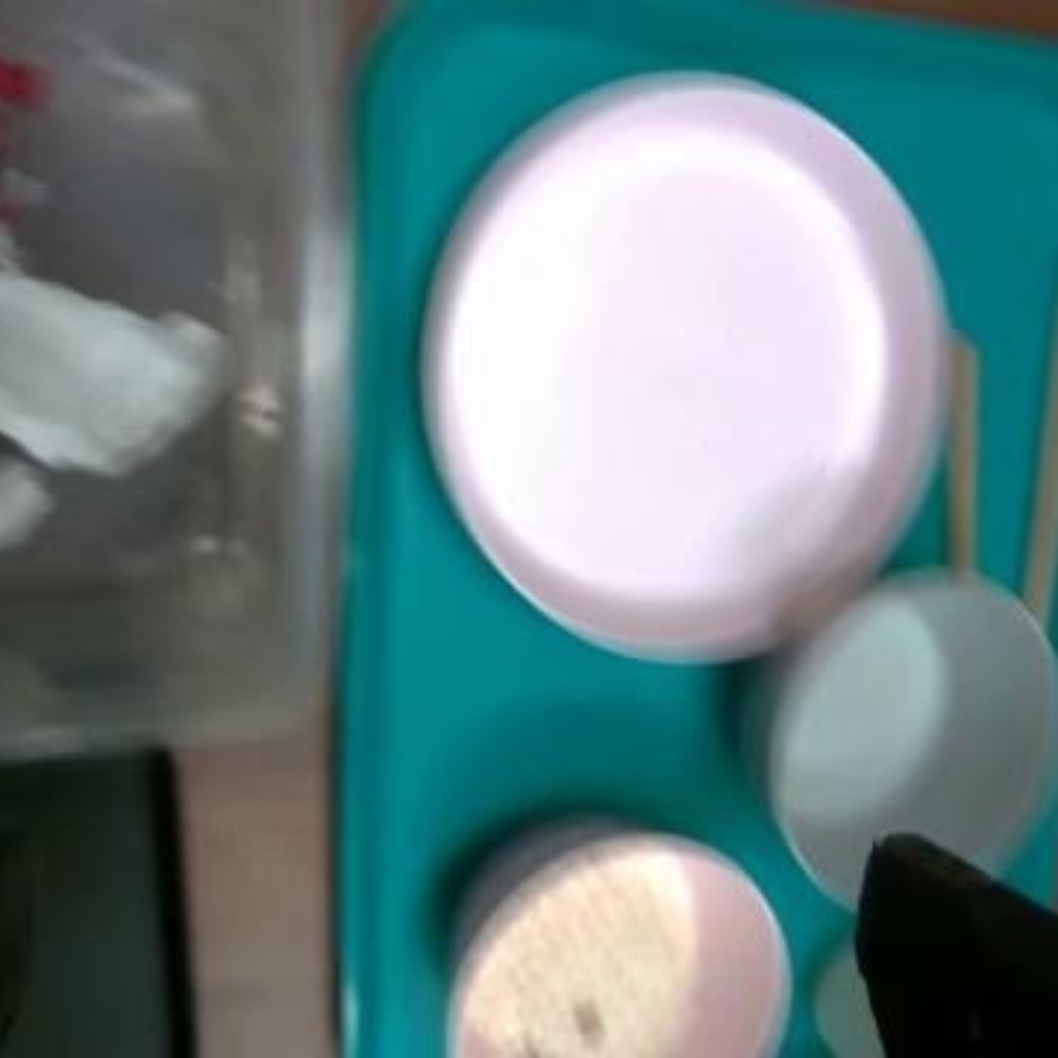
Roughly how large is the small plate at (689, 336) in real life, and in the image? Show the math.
Real size: about 19.1 cm
Opposite edges: (659, 657), (712, 77)
Size in the image = sqrt((712 - 659)^2 + (657 - 77)^2) = 582 px
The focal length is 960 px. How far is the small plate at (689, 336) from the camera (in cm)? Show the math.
Depth = focal length * real size / size in the image = 960 * 19.1 / 582 = 31.5 cm
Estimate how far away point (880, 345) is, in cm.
34.5
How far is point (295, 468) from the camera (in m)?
0.301
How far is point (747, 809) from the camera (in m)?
0.371
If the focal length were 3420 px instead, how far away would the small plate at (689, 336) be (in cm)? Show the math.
Depth = focal length * real size / size in the image = 3420 * 19.1 / 582 = 112.2 cm
